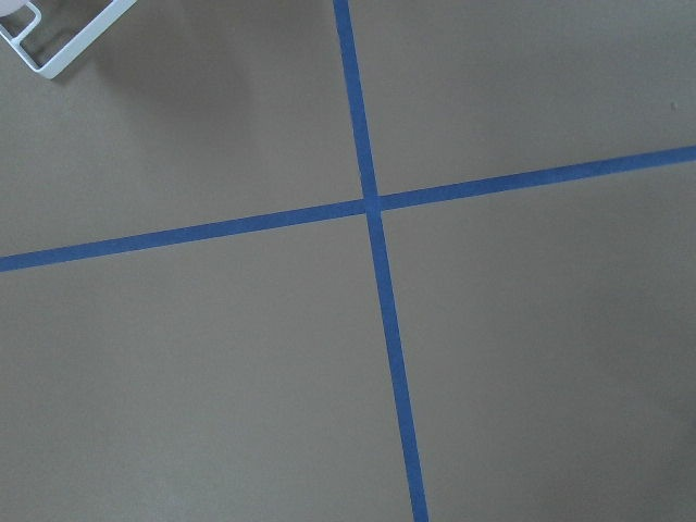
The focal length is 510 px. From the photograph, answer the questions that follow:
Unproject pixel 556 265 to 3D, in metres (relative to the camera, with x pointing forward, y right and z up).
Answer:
(0.339, 0.139, -0.001)

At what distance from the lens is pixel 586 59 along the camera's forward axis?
33.4 centimetres

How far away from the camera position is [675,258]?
335 millimetres

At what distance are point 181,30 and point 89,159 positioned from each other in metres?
0.108

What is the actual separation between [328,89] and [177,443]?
0.265m

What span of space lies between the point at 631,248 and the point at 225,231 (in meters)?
0.273

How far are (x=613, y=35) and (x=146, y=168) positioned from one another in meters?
0.326

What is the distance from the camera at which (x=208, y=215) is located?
34.7 centimetres

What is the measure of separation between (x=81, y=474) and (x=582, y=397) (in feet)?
1.154

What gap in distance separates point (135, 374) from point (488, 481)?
0.835ft

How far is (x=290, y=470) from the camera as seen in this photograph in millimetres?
350

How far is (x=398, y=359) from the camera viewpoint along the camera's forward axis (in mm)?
345

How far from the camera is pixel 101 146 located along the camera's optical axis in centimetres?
34.8

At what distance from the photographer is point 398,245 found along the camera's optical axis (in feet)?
1.122

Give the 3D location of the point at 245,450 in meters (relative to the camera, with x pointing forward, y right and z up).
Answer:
(0.351, -0.072, -0.130)

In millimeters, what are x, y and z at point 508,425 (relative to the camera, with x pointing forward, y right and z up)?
(343, 108, -110)

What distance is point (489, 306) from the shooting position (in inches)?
13.42

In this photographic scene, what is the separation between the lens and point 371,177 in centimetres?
34.1
